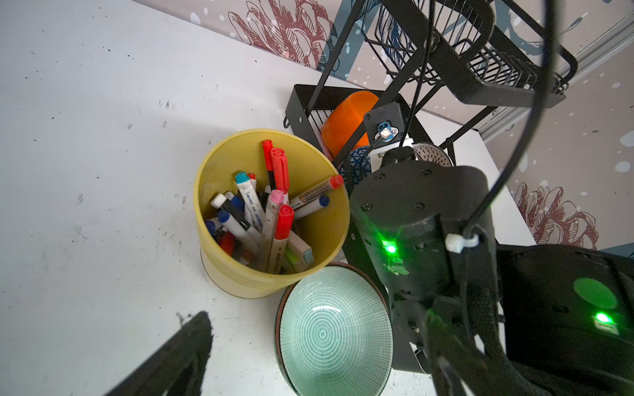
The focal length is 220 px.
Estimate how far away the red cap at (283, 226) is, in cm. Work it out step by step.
True span ≈ 3.0 cm
Edges: (281, 239), (288, 205)
Span in pixels = √((288 - 281)² + (239 - 205)²) = 35 px
Depth = focal length × true span / span in pixels = 220 × 3.0 / 35 = 18.9 cm
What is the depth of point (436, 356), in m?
0.08
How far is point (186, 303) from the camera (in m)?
0.24
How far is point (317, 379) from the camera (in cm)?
21.0
